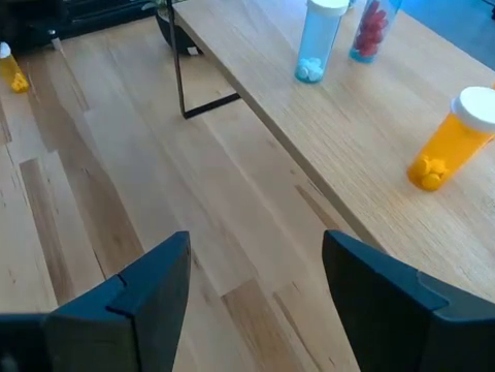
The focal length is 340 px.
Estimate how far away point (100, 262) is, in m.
0.324
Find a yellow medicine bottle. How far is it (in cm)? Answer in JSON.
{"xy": [484, 112], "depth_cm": 15.9}
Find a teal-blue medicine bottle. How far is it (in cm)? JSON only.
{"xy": [309, 62], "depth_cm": 25.2}
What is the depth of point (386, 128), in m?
0.235
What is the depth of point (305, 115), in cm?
24.0
